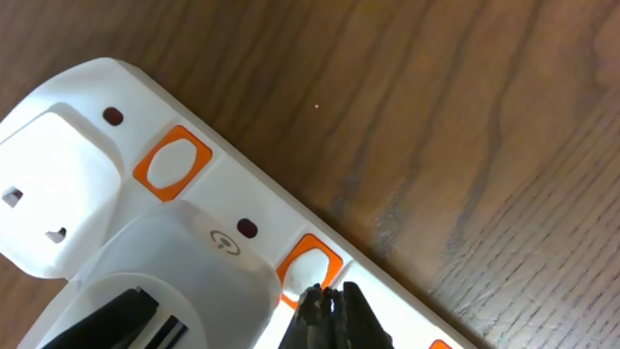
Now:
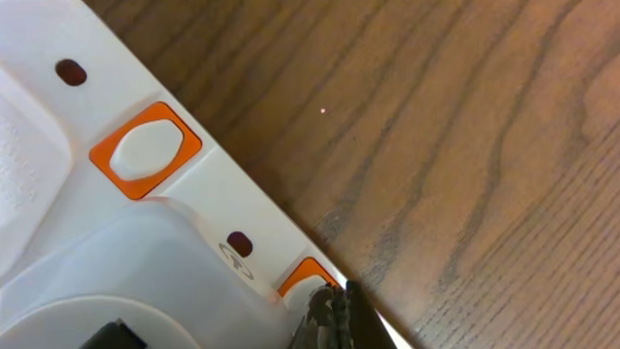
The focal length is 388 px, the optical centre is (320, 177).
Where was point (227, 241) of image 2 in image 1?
[236, 227]
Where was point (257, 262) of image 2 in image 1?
[263, 241]
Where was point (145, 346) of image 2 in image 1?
[158, 304]
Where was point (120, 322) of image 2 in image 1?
[140, 288]
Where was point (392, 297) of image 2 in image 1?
[401, 262]
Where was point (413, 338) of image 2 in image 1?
[428, 298]
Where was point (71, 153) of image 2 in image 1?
[120, 174]
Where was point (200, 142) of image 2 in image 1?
[211, 152]
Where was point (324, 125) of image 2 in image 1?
[320, 119]
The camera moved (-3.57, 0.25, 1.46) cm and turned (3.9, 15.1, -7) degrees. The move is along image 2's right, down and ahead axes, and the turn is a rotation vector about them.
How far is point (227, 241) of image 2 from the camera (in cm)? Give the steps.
Same point in image 1: (236, 227)
Lens distortion: small
Without the rotation = (236, 227) rotated by (-3.9, -15.1, 7) degrees = (110, 242)
Shift in x = 110 − 227 = -117 px
Pixels from centre = 110 − 320 = -210 px
Depth = (focal length × move right − pixels from centre × move ahead) / shift = (388 × (-3.57) − (-210) × 1.46) / (-117) = (-1385.16 − (-306.6)) / (-117) = -1078.56 / (-117) = 9.2 cm
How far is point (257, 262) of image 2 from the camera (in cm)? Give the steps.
Same point in image 1: (263, 241)
Lens distortion: small
Without the rotation = (263, 241) rotated by (-3.9, -15.1, 7) degrees = (140, 260)
Shift in x = 140 − 257 = -117 px
Pixels from centre = 140 − 320 = -180 px
Depth = (focal length × move right − pixels from centre × move ahead) / shift = (388 × (-3.57) − (-180) × 1.46) / (-117) = (-1385.16 − (-262.8)) / (-117) = -1122.36 / (-117) = 9.6 cm
